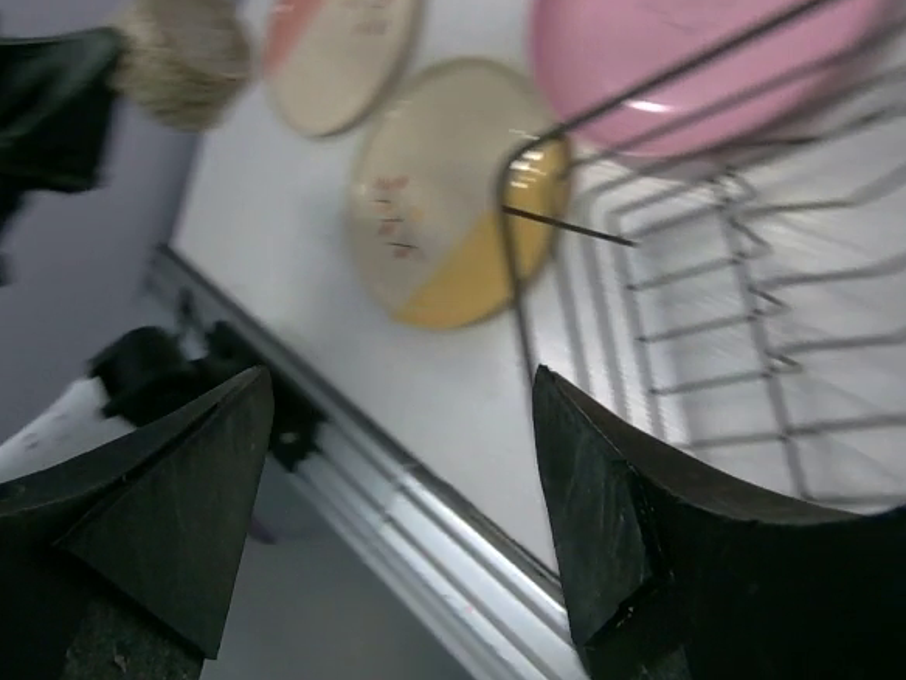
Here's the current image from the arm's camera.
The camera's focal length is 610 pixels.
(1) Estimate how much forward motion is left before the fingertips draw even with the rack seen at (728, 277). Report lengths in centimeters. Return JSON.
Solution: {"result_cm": 14.3}
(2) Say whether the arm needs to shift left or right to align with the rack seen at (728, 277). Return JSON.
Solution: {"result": "right"}
